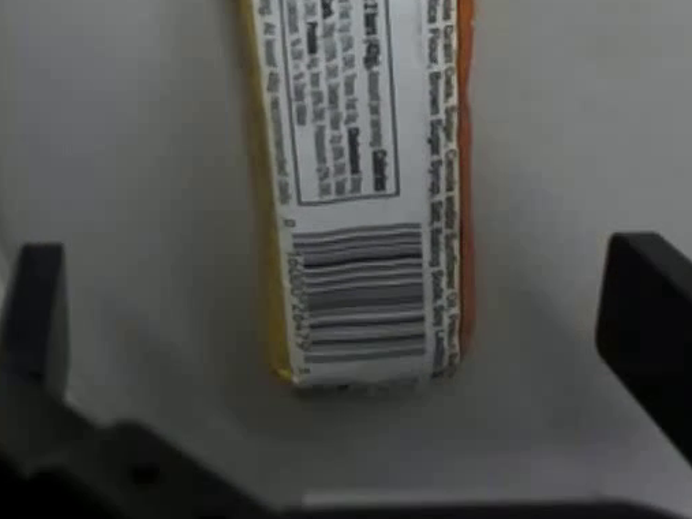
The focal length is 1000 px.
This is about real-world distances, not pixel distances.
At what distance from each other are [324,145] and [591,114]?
68mm

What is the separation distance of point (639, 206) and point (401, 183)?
0.070 meters

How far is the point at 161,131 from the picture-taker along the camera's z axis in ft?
0.672

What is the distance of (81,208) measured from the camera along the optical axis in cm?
20.5

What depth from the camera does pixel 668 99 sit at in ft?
0.738

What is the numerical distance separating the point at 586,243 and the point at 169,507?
6.66 inches

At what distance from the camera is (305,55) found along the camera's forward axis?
0.579 feet

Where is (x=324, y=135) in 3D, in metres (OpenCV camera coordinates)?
(-0.004, -0.023, 0.184)

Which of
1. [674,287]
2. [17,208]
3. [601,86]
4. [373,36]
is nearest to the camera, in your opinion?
[674,287]

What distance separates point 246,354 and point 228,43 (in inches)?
2.96

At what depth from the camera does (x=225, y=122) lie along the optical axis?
20.8 cm

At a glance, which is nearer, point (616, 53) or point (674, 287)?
point (674, 287)

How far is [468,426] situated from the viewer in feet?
0.848

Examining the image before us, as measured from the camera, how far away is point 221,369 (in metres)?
0.235

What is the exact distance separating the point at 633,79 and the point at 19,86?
0.127m

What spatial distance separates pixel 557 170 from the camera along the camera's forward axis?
0.749 feet

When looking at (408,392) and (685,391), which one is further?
(408,392)

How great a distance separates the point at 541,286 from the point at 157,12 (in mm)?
109

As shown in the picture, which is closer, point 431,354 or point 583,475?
point 431,354

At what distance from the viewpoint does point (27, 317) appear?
5.04 inches

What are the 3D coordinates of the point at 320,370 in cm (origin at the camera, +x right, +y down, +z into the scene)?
(-0.6, 2.3, 21.3)

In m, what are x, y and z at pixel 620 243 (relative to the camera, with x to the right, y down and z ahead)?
(0.041, -0.003, 0.165)

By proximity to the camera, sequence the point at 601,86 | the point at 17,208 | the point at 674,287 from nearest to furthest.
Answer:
1. the point at 674,287
2. the point at 17,208
3. the point at 601,86
